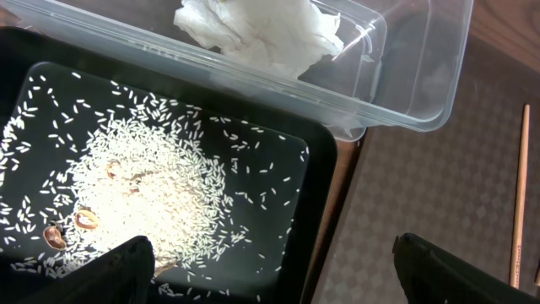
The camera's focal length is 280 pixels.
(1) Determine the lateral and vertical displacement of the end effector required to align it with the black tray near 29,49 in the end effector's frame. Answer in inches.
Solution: Move the gripper 7.2 in to the left and 2.1 in up.
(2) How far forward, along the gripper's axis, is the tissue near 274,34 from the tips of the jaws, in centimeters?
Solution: Something like 18.5 cm.
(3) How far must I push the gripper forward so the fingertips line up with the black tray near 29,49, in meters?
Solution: 0.147 m forward.
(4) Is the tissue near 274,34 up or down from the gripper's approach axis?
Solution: In the gripper's frame, pointing straight at the tissue near 274,34 requires the gripper to move up.
